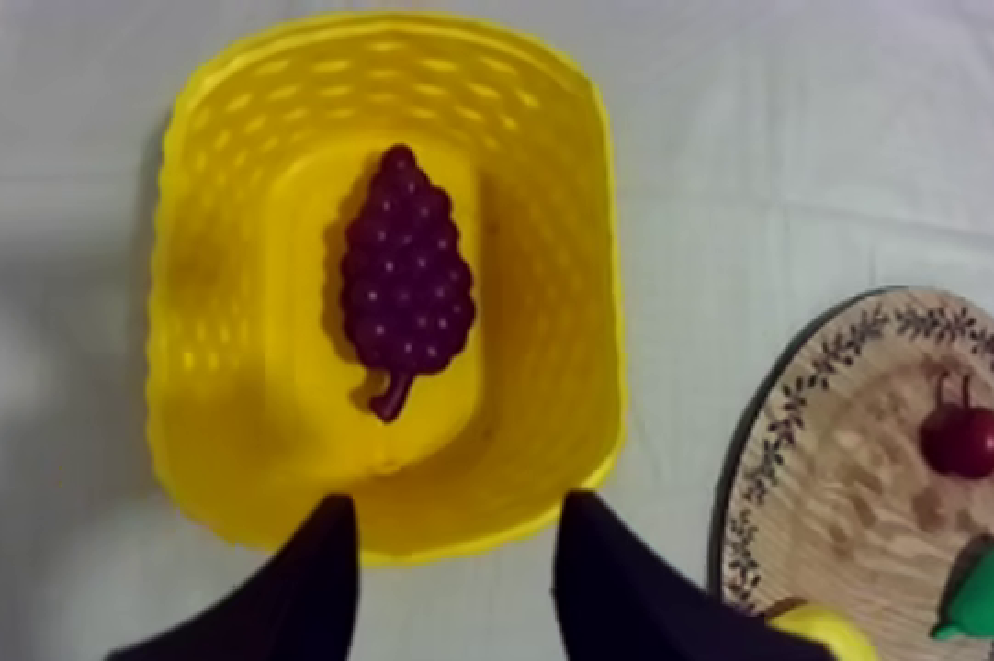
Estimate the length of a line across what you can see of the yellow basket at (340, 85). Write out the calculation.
True size ≈ 19.2 cm
Opposite edges: (153, 287), (618, 287)
Apparent size = 618 - 153 = 465 px
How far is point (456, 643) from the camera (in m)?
0.377
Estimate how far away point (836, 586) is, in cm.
39.0
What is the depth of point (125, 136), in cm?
39.1
